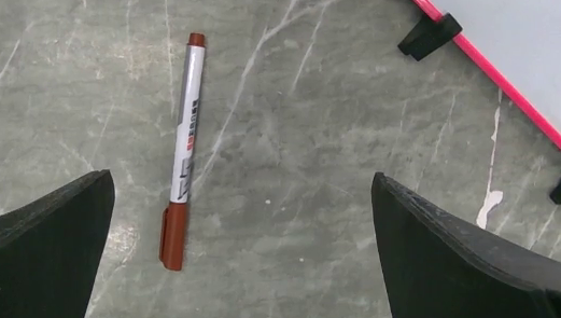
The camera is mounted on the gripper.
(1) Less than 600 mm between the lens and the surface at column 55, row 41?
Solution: yep
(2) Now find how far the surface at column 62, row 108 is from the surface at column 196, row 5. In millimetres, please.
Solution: roughly 99 mm
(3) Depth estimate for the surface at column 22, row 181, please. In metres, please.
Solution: roughly 0.268 m
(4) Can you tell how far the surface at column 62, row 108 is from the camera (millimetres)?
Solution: roughly 266 mm
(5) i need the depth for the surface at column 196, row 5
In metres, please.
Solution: roughly 0.270 m
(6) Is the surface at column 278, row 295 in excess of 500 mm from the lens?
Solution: nope
